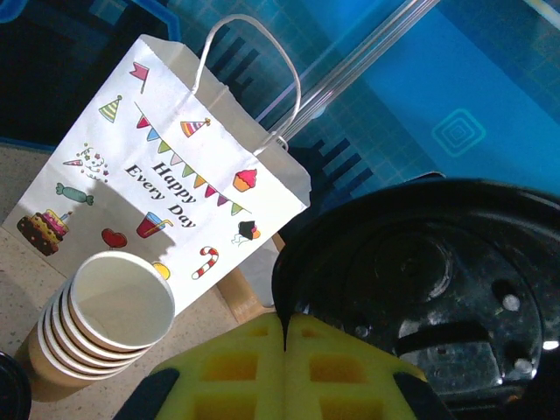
is the white paper bag at (150, 178) on the gripper's right side
(yes/no)
=> no
What is the distance that the fingertips are from the black lid at (20, 402)?
=> 274 mm
How far in front of the tool tip does the white paper bag at (150, 178) sit along the approach axis, ignoring sideways offset?
=> 243 mm
